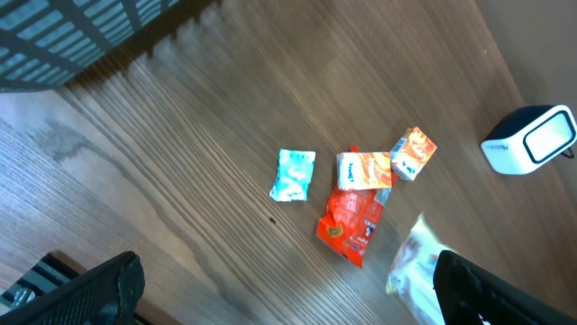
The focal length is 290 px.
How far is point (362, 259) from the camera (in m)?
0.452
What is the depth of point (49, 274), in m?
0.332
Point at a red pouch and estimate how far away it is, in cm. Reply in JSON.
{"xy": [347, 224], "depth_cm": 43.2}
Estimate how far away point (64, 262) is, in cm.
35.1
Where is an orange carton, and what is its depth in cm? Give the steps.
Pixel: (411, 153)
Edge pixels: (396, 173), (425, 134)
Apparent span = sqrt((425 - 396)^2 + (173 - 134)^2) = 49 px
True span: about 7.6 cm
Distance = focal length * true span / apparent span = 290 * 7.6 / 49 = 45.0 cm
